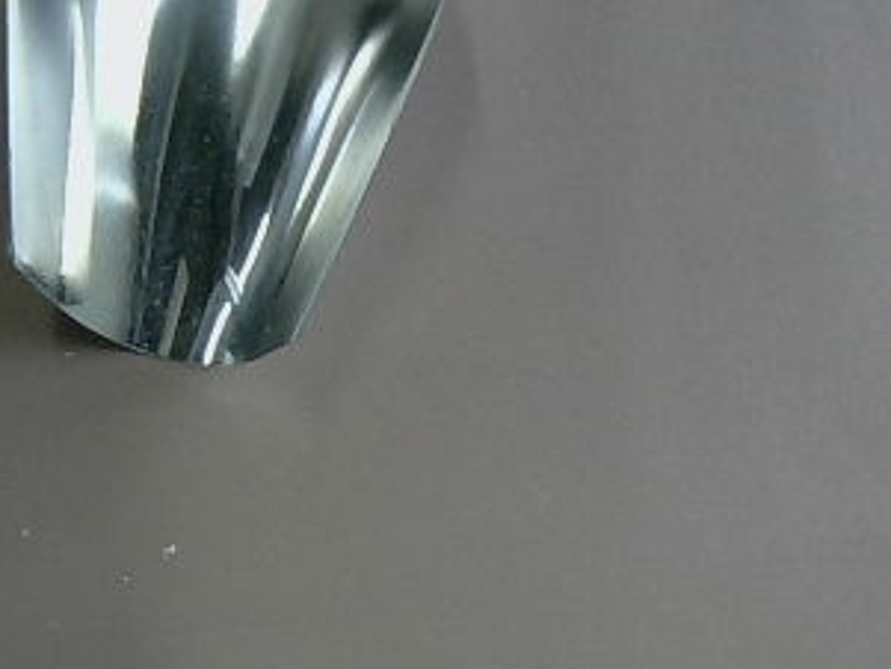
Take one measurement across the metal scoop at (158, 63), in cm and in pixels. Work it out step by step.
True span: about 9.0 cm
Opposite edges: (10, 63), (415, 63)
Span in the image = 415 - 10 = 405 px
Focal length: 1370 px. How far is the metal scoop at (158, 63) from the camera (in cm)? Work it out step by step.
Depth = focal length * true span / span in the image = 1370 * 9.0 / 405 = 30.4 cm
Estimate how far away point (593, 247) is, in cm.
34.1
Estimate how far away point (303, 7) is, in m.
0.311
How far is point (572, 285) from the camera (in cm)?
34.0
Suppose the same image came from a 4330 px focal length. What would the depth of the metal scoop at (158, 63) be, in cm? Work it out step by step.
Depth = focal length * true span / span in the image = 4330 * 9.0 / 405 = 96.2 cm
